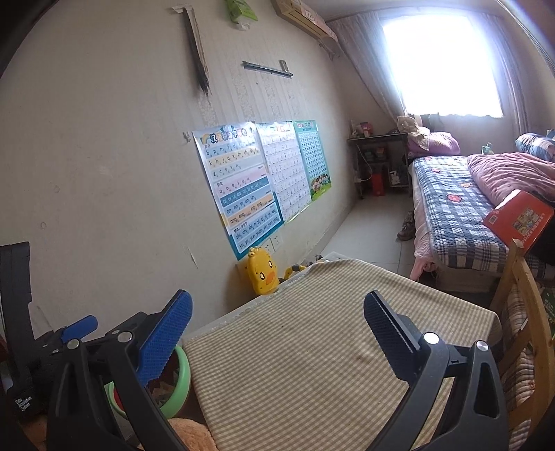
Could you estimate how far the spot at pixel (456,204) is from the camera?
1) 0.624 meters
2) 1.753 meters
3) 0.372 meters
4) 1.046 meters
1)
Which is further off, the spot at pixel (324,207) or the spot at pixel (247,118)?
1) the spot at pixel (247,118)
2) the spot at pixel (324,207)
2)
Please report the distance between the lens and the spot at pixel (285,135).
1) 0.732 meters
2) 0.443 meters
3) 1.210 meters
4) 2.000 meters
3)
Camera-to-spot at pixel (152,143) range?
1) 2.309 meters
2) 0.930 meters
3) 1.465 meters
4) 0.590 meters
4)
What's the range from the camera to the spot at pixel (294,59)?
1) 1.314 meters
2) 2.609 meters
1)
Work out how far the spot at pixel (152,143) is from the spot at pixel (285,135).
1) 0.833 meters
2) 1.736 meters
1)
